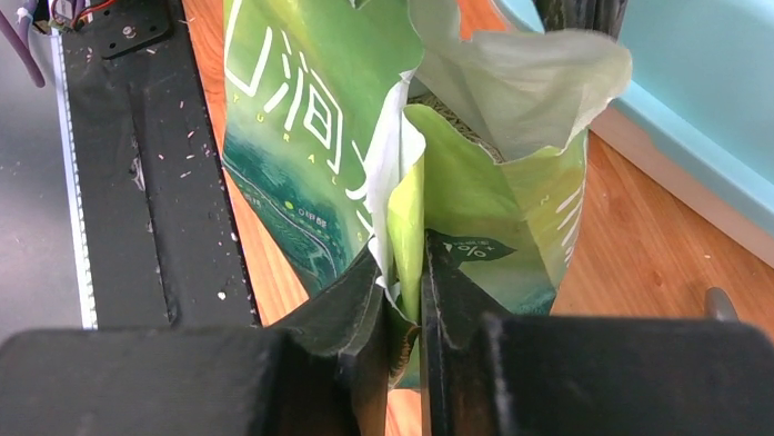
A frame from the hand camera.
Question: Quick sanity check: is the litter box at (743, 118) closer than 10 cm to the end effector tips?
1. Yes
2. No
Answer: 2

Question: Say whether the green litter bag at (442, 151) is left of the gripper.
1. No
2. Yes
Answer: 1

